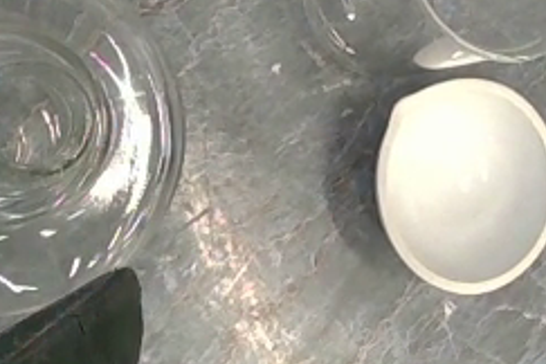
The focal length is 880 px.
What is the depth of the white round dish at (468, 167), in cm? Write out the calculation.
Physical size ≈ 6.5 cm
Edges: (469, 79), (469, 293)
Apparent size = 293 − 79 = 214 px
Depth = focal length × physical size / apparent size = 880 × 6.5 / 214 = 26.7 cm
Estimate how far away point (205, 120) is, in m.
0.252
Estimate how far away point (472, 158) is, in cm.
27.8
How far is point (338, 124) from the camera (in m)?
0.272
